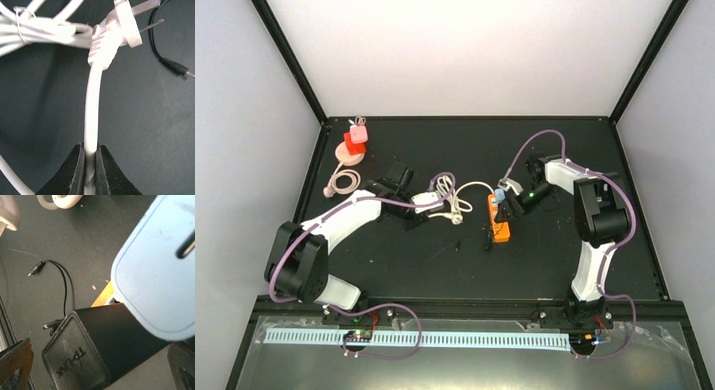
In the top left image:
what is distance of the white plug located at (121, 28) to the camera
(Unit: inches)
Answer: approx. 3.8 inches
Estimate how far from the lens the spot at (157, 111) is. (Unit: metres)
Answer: approx. 0.170 metres
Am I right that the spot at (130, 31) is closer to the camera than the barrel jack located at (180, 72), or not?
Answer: yes
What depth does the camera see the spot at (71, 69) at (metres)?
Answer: approx. 0.170 metres
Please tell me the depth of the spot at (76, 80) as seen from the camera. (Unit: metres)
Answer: approx. 0.170 metres
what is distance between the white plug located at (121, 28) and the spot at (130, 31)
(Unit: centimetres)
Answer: approx. 0.6 centimetres
